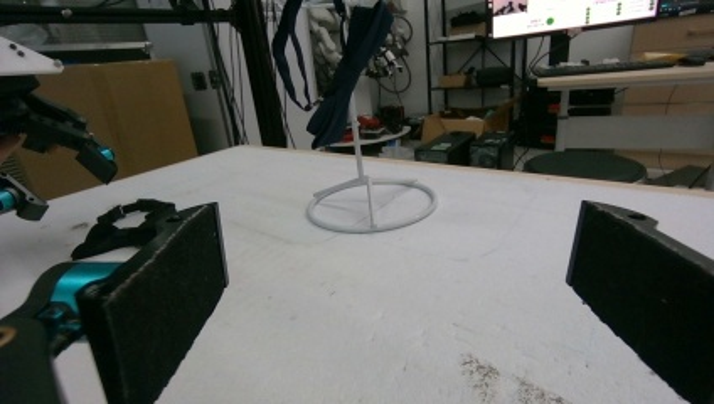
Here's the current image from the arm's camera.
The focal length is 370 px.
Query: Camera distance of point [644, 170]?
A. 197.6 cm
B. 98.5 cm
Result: B.
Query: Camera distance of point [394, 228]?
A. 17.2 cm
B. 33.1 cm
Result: B.
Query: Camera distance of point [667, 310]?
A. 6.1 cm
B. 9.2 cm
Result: A.
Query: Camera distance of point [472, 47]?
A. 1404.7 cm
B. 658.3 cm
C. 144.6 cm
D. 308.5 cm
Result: D.
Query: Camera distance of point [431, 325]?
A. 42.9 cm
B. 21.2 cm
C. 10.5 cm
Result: B.
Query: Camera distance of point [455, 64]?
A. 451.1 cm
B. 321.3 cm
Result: B.
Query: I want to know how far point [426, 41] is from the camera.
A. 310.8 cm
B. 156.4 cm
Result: A.
